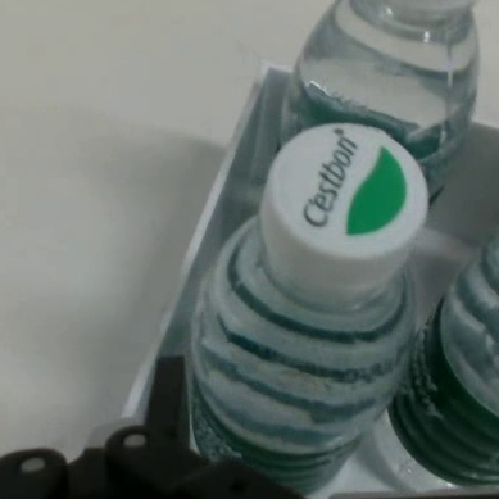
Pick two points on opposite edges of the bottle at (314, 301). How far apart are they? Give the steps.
Physical size ≈ 5.3 cm
Edge pixels: (214, 263), (413, 338)
Size in pixels = √((413 - 214)² + (338 - 263)²) = 213 px
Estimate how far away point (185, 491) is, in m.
0.114
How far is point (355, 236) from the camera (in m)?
0.143
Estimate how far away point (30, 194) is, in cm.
36.6
